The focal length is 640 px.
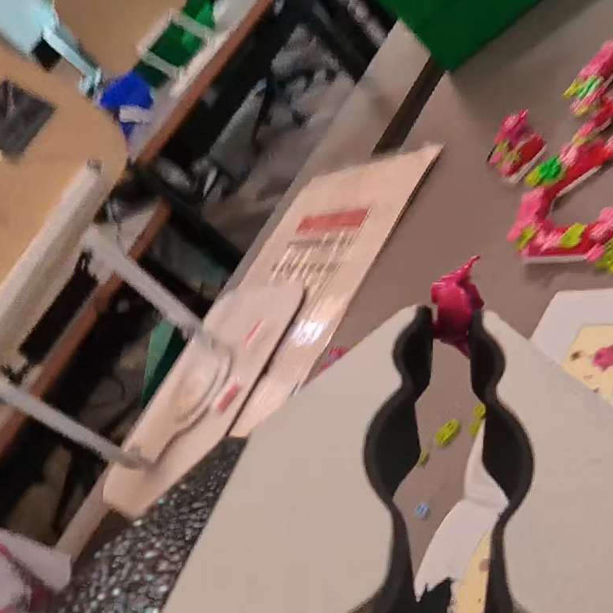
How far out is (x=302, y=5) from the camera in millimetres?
783

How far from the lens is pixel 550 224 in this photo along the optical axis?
0.342 metres

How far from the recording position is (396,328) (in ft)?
0.401

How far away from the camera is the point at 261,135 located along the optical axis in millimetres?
4295

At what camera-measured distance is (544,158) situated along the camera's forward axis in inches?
16.14

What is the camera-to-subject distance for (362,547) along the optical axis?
75 mm

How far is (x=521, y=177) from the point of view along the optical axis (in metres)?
0.417

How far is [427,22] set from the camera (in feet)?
1.916
